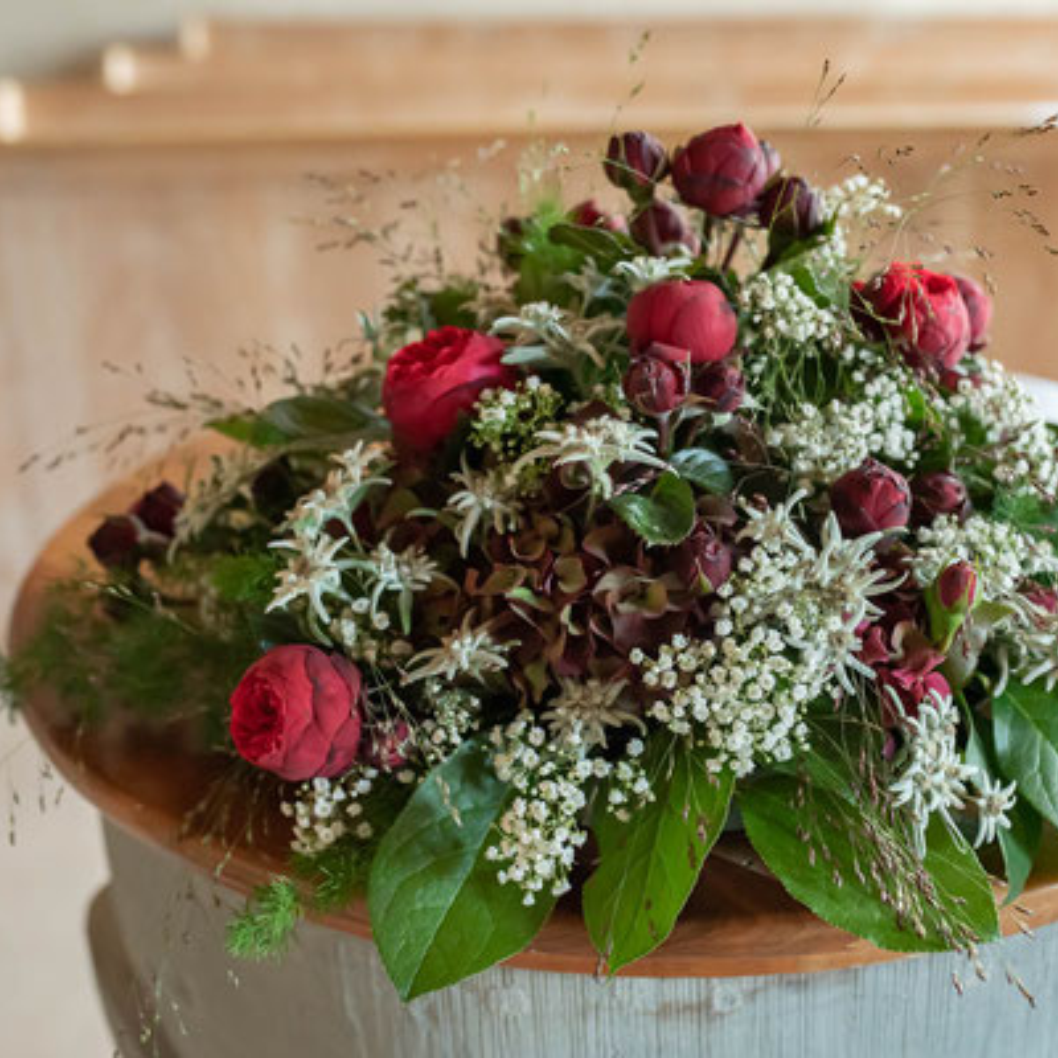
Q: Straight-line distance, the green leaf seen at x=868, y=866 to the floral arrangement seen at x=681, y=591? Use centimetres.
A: ~14.2 centimetres.
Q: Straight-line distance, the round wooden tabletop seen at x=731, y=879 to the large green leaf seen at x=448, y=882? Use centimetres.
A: ~12.9 centimetres.
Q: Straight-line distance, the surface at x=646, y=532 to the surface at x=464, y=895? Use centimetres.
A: ~17.6 centimetres.
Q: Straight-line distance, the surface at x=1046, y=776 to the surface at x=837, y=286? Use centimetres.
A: ~24.4 centimetres.
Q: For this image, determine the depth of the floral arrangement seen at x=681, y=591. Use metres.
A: ~0.943 metres.
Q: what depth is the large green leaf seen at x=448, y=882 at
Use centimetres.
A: ~96.0 centimetres.
